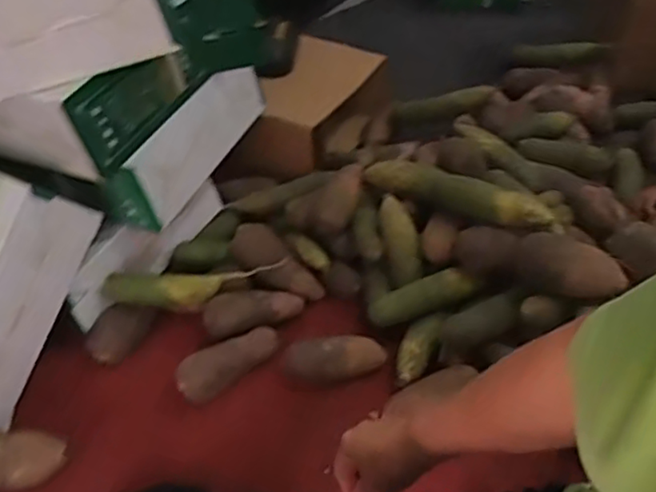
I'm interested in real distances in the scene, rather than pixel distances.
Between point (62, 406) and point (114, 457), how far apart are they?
0.120 m

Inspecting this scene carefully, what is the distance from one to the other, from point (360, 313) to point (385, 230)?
0.147 m

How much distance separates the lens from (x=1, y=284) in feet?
2.794

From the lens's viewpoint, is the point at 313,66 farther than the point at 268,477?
Yes

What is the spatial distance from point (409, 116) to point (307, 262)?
498 millimetres

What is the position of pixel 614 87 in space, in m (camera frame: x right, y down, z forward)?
(0.721, -0.400, 1.602)

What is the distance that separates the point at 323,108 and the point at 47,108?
72.6cm

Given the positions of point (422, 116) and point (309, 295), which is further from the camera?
point (422, 116)

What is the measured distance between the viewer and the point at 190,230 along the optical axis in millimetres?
1175

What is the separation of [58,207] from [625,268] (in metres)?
0.779

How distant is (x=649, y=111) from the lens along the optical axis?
4.739 feet

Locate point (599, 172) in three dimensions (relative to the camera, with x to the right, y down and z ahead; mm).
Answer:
(565, -152, 1321)

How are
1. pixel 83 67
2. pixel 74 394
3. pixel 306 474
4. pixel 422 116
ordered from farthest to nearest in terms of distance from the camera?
1. pixel 422 116
2. pixel 306 474
3. pixel 74 394
4. pixel 83 67

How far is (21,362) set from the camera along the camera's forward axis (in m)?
0.899

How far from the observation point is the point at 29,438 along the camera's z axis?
2.872ft

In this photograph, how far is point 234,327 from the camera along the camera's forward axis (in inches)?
40.47

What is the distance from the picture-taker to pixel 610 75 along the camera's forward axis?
5.145 ft

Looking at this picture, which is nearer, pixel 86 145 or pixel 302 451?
pixel 86 145

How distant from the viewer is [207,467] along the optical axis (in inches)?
42.78

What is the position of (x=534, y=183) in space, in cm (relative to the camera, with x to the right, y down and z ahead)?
(38.0, -11.5, 116.7)

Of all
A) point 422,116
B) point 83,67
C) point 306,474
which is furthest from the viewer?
point 422,116

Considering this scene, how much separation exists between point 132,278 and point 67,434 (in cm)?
26.9

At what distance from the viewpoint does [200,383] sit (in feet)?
3.128
